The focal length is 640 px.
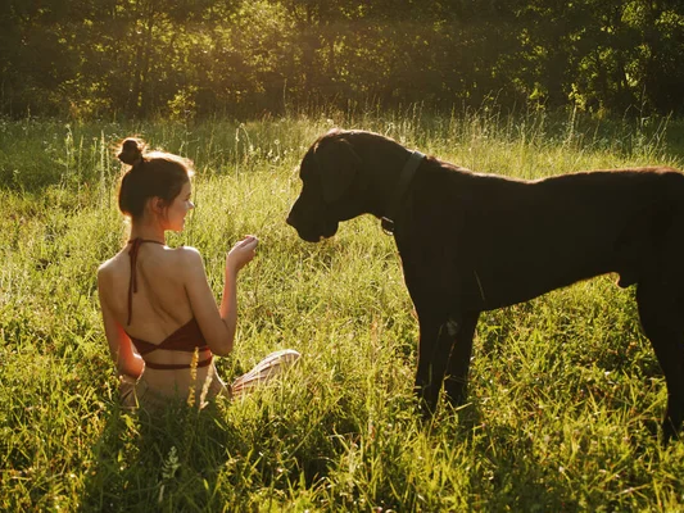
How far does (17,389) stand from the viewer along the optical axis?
3.23 metres

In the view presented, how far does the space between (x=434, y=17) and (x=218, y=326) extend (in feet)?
64.0

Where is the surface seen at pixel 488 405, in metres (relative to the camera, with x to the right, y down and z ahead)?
(0.75, 0.77, 3.28)

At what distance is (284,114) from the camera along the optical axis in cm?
1702

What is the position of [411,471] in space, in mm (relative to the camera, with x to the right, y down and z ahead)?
(287, 889, 2638)

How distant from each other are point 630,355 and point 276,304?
2331 mm

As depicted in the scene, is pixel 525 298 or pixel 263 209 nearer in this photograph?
pixel 525 298

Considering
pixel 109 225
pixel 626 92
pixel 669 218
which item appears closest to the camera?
pixel 669 218

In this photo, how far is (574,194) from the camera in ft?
10.1

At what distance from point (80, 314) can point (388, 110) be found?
13.3m

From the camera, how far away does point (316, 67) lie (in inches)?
799

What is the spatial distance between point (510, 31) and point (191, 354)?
18733 millimetres

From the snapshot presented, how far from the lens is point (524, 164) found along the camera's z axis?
730cm

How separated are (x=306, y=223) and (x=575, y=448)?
1750 mm

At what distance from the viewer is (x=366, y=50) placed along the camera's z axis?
790 inches

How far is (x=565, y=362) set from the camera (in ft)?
12.1

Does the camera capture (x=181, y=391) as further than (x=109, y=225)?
No

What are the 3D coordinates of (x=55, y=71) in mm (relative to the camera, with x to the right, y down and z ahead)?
(-7883, -5108, 17602)

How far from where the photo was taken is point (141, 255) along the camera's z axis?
9.58 ft

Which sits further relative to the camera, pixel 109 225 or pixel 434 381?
pixel 109 225

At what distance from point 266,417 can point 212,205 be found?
350 cm

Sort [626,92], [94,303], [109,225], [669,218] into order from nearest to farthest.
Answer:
[669,218], [94,303], [109,225], [626,92]

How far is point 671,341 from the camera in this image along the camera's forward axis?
2.93m
